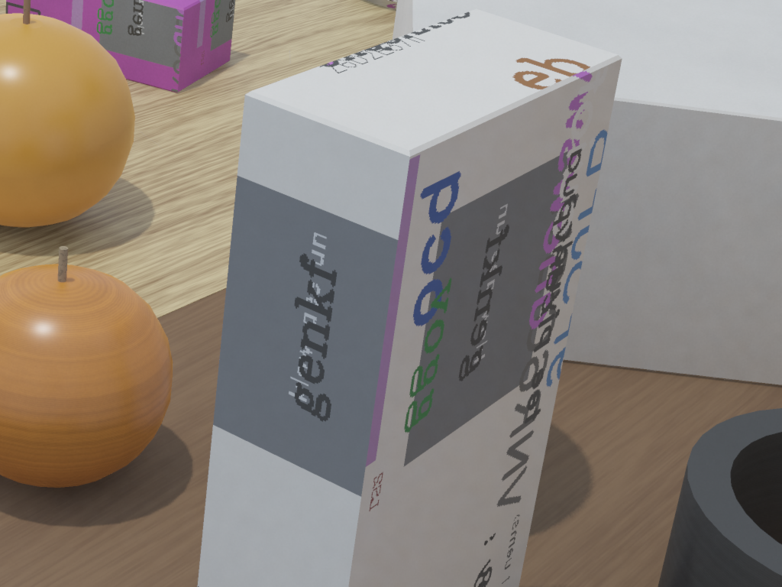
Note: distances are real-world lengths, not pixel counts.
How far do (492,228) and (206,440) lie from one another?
20.2 cm

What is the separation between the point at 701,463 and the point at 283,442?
0.502 feet

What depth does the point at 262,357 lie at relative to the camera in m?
0.372

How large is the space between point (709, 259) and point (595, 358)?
54mm

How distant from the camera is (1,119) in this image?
62.1cm

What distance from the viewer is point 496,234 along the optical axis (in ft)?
1.245

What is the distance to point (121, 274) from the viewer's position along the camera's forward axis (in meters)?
0.645

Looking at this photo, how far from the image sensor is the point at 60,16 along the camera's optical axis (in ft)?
2.681

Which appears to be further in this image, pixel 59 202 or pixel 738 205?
pixel 59 202

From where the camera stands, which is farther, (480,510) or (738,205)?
(738,205)

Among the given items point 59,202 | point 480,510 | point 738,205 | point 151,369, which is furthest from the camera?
point 59,202

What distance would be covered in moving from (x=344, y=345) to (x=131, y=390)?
0.151m

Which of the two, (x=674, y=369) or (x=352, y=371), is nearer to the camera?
(x=352, y=371)

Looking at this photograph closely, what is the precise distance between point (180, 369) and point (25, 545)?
111mm

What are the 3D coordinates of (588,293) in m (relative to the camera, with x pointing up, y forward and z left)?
(0.000, 0.616, -0.068)

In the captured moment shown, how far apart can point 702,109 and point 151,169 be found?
0.813 feet

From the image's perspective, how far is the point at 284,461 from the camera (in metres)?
0.378

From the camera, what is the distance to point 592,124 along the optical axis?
402 millimetres

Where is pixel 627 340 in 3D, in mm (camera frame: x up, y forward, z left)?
(-16, 624, -83)

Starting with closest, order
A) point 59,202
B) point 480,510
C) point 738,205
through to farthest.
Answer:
point 480,510, point 738,205, point 59,202

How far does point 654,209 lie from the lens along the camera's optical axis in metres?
0.602

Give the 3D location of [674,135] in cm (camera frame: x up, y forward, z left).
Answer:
(5.2, 59.0, -9.4)

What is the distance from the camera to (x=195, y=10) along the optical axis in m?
0.803
